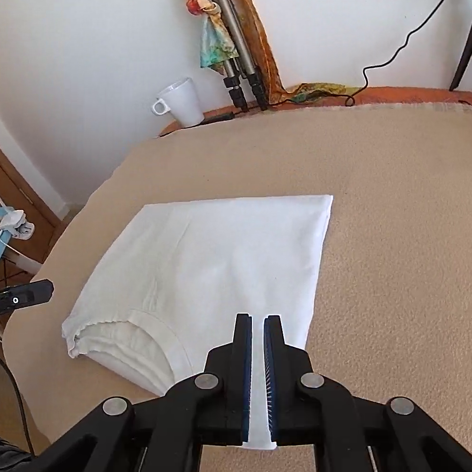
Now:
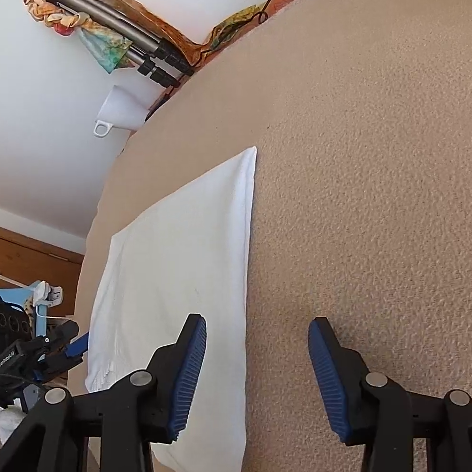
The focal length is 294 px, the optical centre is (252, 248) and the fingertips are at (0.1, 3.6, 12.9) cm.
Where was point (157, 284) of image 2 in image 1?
[210, 263]
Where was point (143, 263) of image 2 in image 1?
[193, 241]
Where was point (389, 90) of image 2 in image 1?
[435, 209]
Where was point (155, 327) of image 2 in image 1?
[204, 303]
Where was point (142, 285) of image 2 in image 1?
[187, 259]
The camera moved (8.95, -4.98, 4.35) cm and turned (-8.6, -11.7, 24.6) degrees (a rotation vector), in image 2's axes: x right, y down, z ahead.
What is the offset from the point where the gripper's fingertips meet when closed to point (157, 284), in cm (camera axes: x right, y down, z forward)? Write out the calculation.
Match in image 1: (210, 263)
Lens distortion: small
With the camera's turn undone = (210, 263) rotated by (8.6, 11.7, -24.6) degrees = (269, 223)
Shift in x = 269 - 157 = 112 px
Pixels from centre = 269 - 252 = 17 px
Depth = (focal length * move right - pixels from centre * move ahead) / shift = (294 * 8.95 - 17 * 4.35) / 112 = (2631.3 - 73.95) / 112 = 2557.35 / 112 = 22.8 cm
Right of the camera ~ -7.8 cm
Down from the camera ~ 3.0 cm
Offset = (right, down, depth) - fingertips = (-7.8, 3.0, 22.8) - (0.1, 3.6, 12.9) = (-7.9, -0.6, 9.9) cm
Between the fingers? no
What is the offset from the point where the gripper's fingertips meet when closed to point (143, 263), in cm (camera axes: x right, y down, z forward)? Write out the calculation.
Match in image 1: (193, 241)
Lens distortion: small
With the camera's turn undone = (193, 241) rotated by (8.6, 11.7, -24.6) degrees = (245, 211)
Shift in x = 245 - 143 = 102 px
Pixels from centre = 245 - 252 = -7 px
Depth = (focal length * move right - pixels from centre * move ahead) / shift = (294 * 8.95 - (-7) * 4.35) / 102 = (2631.3 - (-30.45)) / 102 = 2661.75 / 102 = 26.1 cm
Right of the camera ~ -10.2 cm
Down from the camera ~ 1.4 cm
Offset = (right, down, depth) - fingertips = (-10.2, 1.4, 26.1) - (0.1, 3.6, 12.9) = (-10.3, -2.2, 13.2) cm
Between the fingers? no
